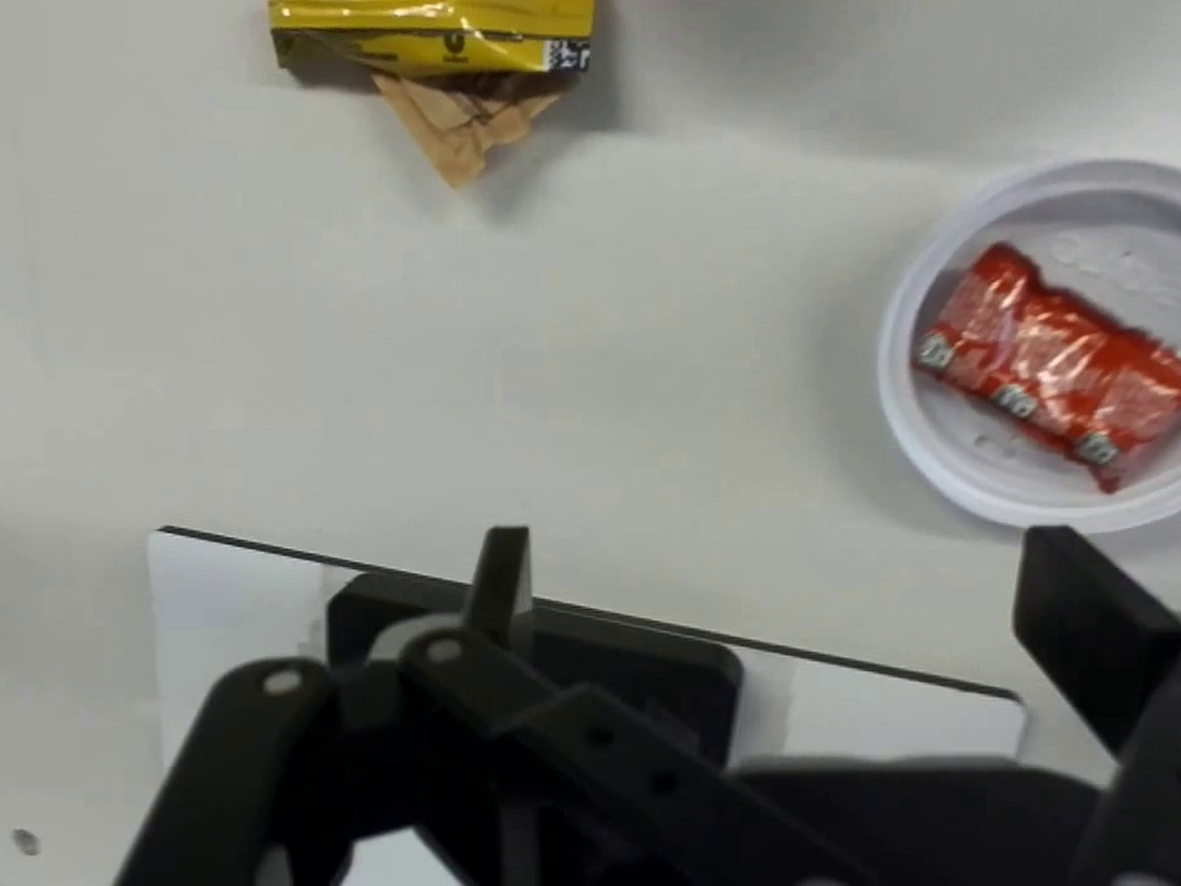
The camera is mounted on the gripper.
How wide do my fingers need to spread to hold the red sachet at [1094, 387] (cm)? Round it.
3cm.
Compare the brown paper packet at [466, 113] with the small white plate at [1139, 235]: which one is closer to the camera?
The small white plate.
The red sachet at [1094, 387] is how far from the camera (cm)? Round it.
22cm.
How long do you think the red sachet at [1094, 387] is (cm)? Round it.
6cm.
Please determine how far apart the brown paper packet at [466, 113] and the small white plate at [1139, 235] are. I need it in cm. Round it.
17cm.
